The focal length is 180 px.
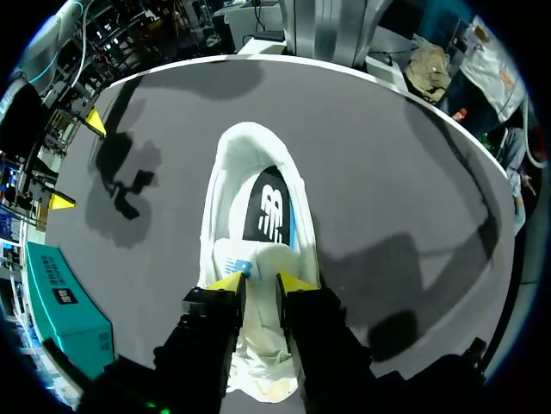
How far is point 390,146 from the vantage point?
22.7cm

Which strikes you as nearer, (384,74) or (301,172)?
(301,172)

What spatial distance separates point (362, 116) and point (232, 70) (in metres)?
0.277

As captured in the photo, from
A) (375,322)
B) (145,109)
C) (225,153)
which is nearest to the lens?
(225,153)

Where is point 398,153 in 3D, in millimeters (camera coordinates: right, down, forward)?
(200, -83, 223)

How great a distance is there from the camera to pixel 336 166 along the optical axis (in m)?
0.226

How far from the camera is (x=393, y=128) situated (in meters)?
0.235

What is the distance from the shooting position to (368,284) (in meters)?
0.186

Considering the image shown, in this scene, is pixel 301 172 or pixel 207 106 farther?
pixel 207 106

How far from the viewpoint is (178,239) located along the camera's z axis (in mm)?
221

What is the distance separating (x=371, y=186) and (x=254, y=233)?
171 millimetres

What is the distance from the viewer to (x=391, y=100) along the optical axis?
251 millimetres

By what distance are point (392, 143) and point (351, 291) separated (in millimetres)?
227

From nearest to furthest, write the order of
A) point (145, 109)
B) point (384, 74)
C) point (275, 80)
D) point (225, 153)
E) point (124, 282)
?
point (225, 153) < point (124, 282) < point (275, 80) < point (145, 109) < point (384, 74)

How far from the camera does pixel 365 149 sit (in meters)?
0.229

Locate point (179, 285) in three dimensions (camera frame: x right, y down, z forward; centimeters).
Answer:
(-12.0, 10.4, 20.6)

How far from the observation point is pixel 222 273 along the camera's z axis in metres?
0.117

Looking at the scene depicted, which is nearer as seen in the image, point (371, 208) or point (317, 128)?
point (371, 208)

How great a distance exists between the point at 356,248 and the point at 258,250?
0.467ft

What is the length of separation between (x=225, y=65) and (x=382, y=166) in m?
0.373

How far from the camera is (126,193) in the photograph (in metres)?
0.250

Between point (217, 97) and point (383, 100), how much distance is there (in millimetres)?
312

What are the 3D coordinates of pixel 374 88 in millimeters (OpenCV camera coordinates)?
(210, -235, 261)
